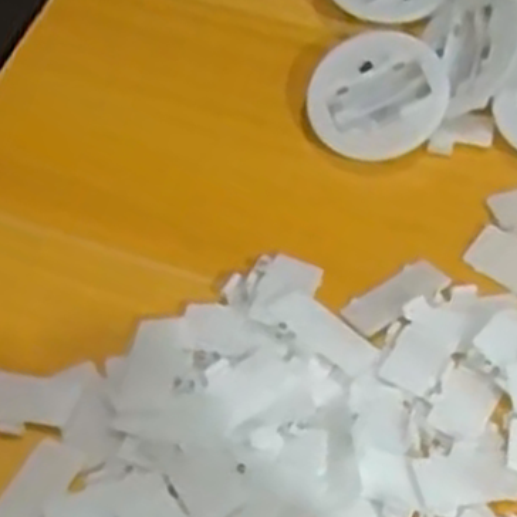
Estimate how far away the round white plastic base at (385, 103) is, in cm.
52.8
